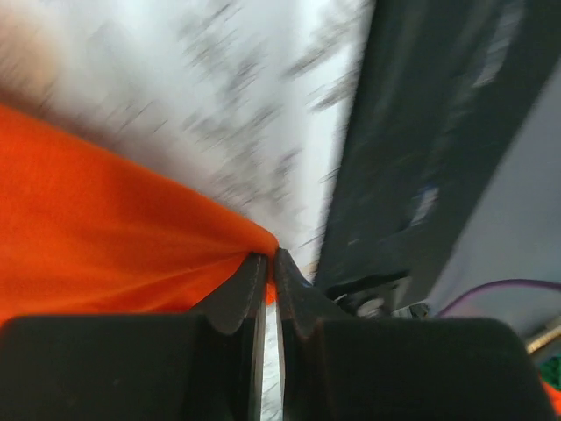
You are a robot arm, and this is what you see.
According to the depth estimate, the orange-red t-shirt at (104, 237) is five inches from the camera.
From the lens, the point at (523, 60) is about seven inches away.
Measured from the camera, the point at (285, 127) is five inches away.
